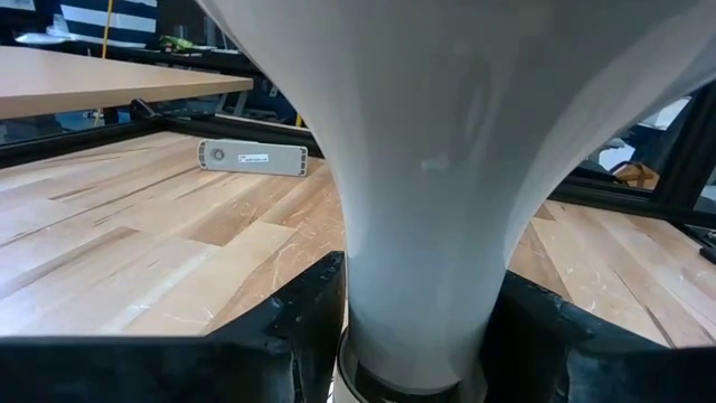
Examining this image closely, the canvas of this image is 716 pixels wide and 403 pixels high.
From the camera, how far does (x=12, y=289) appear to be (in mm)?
202

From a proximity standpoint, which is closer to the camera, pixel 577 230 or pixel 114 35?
pixel 577 230

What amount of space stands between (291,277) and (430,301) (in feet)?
0.613

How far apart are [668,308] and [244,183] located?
38.3cm

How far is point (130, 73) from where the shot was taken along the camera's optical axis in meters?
0.743

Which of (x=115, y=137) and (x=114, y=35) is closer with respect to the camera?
(x=115, y=137)

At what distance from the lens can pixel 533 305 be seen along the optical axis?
7.0 cm

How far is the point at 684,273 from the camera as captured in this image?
31.1 centimetres

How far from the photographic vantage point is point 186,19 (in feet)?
5.968

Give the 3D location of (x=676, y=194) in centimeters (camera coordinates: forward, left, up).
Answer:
(41.8, -36.7, 1.2)

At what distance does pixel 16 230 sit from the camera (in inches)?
10.07

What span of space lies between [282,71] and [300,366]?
0.050m

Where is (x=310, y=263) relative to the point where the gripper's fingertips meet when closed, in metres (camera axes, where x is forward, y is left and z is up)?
(0.152, 0.047, -0.023)

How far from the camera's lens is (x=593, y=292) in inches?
10.53

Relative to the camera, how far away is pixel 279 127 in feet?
1.863

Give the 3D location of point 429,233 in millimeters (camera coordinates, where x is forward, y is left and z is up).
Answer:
(63, -12, -5)

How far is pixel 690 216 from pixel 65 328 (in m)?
0.583

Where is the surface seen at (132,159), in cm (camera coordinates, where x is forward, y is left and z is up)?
(41.3, 26.3, 5.2)

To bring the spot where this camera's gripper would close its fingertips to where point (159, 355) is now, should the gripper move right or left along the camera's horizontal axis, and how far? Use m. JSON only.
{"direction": "left", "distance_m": 0.030}

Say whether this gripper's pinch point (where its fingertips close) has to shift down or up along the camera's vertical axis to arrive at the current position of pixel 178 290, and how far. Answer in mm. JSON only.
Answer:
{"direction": "down", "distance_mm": 33}

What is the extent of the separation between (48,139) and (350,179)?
48.4 centimetres

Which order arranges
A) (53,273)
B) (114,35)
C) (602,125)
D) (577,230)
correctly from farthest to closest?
(114,35)
(577,230)
(53,273)
(602,125)

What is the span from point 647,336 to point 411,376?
232mm

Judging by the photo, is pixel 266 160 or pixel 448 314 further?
pixel 266 160

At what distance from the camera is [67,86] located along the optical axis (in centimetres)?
52.3

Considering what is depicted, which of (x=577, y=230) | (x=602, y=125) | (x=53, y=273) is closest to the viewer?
(x=602, y=125)

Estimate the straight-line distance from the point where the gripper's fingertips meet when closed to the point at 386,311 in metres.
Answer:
0.036
